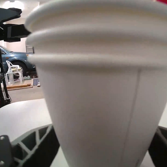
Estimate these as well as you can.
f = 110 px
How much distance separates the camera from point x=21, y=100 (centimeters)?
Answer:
Around 260.3 cm.
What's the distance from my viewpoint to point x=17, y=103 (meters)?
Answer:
Depth: 0.274 m.
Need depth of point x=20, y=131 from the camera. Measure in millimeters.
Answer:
Somewhere near 172 mm.
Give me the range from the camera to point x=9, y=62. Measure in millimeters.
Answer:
That's 4446 mm.
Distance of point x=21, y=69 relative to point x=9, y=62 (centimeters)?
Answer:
It comes to 55.5 cm.
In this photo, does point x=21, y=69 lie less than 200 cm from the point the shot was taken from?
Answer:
No.
